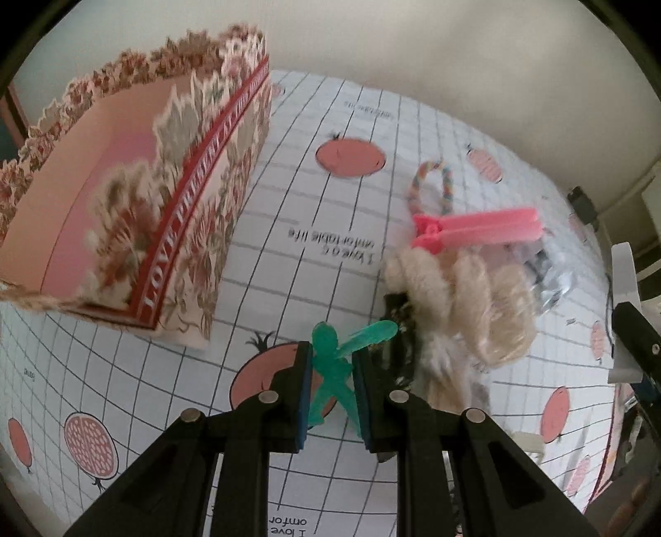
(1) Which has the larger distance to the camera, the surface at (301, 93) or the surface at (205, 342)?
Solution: the surface at (301, 93)
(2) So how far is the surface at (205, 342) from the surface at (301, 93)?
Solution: about 32.8 cm
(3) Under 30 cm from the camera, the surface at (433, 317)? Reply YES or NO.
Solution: YES
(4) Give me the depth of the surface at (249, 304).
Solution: about 17.1 cm
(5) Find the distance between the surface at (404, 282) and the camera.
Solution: about 16.8 cm
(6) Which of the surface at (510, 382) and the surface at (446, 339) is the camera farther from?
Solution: the surface at (510, 382)
